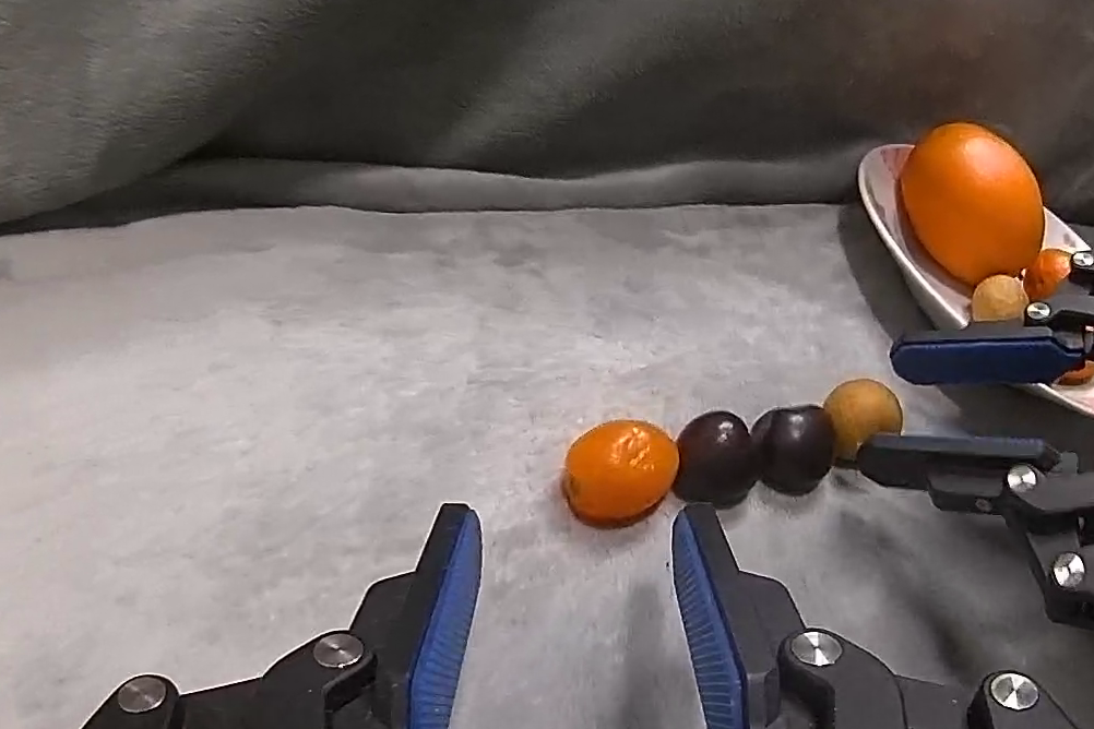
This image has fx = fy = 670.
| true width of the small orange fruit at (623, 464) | 2.8 cm |
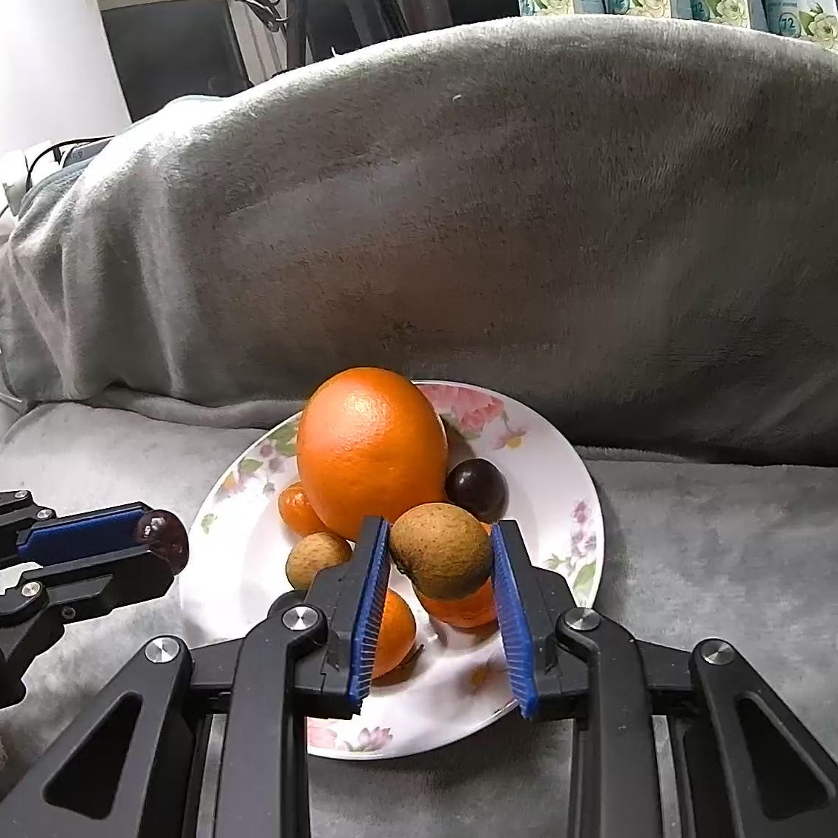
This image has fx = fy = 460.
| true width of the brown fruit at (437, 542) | 2.3 cm |
